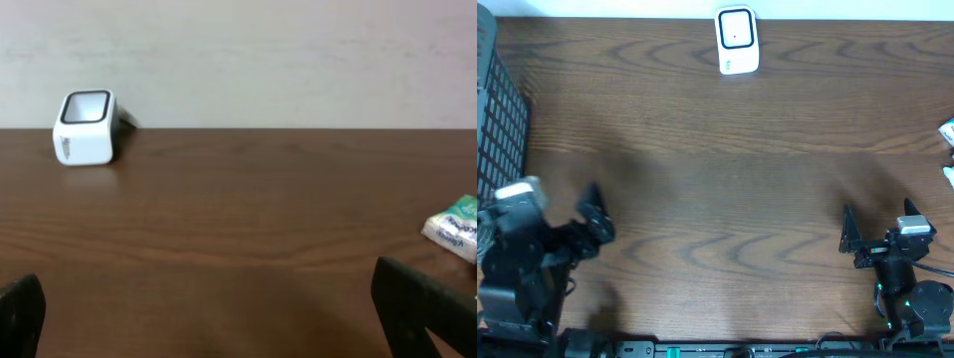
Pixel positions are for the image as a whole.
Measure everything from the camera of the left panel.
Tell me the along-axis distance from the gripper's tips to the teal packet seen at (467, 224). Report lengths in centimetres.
About 20.0 centimetres.
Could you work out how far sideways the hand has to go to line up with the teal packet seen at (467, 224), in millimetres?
Looks like 266 millimetres right.
